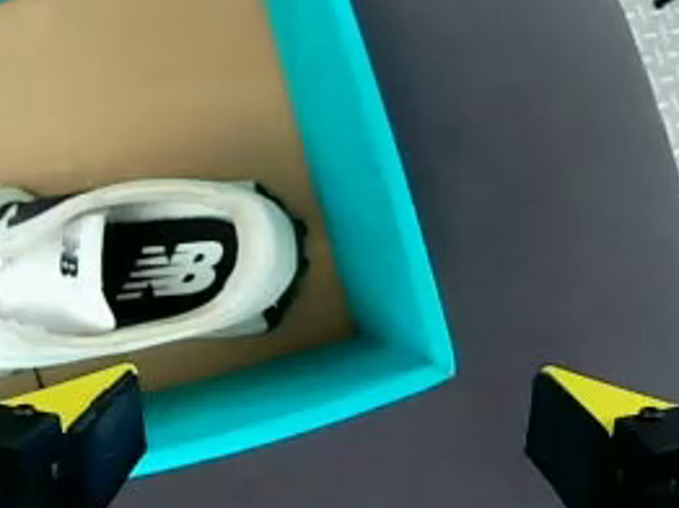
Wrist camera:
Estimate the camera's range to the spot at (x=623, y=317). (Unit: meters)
0.397 m.
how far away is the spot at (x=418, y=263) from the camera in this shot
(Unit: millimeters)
219 mm.
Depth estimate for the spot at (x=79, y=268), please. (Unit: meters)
0.222 m.
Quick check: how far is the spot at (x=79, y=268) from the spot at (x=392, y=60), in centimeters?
25.5 cm.
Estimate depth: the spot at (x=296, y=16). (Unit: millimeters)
279 mm.
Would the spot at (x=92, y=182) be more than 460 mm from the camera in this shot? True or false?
False.
